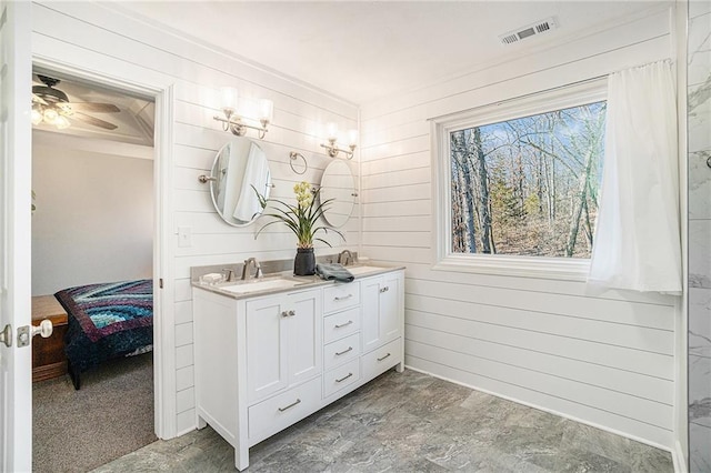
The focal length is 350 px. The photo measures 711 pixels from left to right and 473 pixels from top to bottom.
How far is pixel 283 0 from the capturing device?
1.86m

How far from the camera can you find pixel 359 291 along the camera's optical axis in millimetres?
2537

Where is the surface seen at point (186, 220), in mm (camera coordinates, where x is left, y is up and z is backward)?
(1055, 100, -2158)

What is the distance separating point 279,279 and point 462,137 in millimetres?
1871

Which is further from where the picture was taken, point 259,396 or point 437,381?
point 437,381

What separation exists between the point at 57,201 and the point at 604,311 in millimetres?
6097

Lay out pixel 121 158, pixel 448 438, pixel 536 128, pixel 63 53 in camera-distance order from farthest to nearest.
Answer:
pixel 121 158, pixel 536 128, pixel 448 438, pixel 63 53

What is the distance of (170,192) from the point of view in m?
2.09

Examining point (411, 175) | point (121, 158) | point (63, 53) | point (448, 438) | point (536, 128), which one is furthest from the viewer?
point (121, 158)

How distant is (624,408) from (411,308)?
154cm

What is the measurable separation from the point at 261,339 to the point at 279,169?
1.34 meters

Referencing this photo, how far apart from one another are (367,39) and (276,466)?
2575mm

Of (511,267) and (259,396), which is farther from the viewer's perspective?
(511,267)

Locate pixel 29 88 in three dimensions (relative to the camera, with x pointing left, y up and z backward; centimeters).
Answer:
(99, 45, -105)

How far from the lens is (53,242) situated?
455 centimetres

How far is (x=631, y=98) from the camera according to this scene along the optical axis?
1.96m

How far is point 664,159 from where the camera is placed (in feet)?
6.05

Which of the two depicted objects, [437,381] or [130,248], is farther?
[130,248]

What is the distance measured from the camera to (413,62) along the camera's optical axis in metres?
2.56

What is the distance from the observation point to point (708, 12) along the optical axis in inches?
57.9

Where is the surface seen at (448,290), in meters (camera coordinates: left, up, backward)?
(-0.75, -0.44, -2.81)

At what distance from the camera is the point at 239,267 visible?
2.41 m

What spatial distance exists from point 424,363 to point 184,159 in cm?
243
